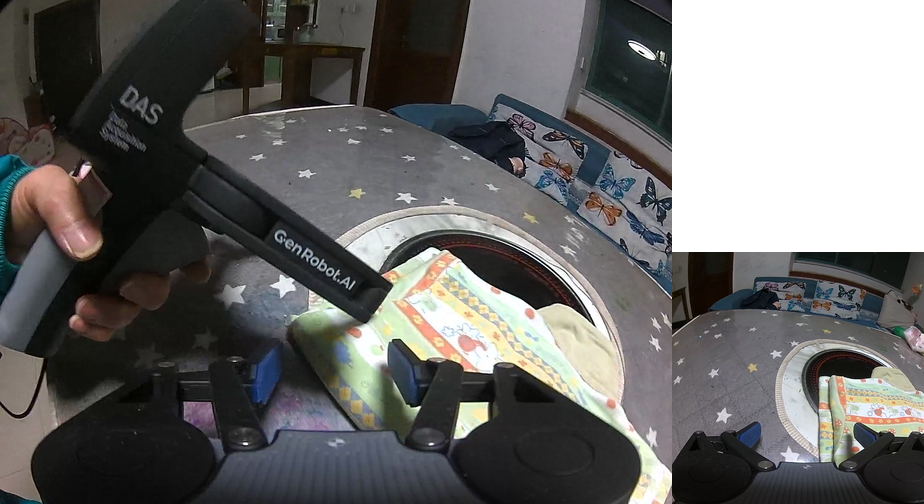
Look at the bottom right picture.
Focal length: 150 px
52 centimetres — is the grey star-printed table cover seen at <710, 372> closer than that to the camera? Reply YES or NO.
YES.
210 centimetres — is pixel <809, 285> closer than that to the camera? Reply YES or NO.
YES.
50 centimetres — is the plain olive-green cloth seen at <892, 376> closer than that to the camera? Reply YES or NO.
YES.
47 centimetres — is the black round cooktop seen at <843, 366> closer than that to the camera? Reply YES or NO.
YES.
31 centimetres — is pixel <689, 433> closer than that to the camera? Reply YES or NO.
YES.
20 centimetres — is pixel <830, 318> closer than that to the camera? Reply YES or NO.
NO.
